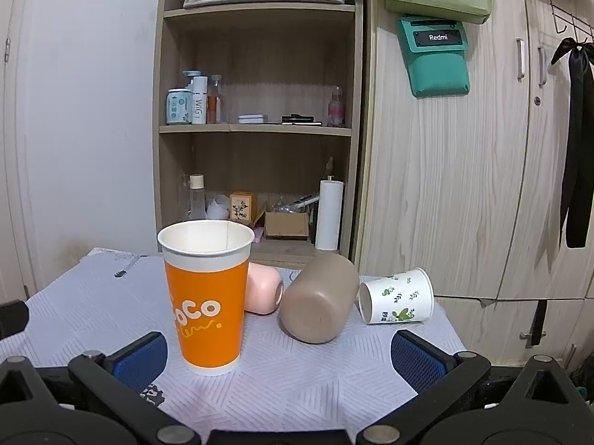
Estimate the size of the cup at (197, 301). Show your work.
Real size ≈ 14.8 cm
Edges: (190, 367), (207, 220)
Size in pixels = √((207 - 190)² + (367 - 220)²) = 148 px
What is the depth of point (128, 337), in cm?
37.0
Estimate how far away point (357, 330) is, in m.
0.412
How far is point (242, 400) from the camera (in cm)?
29.4
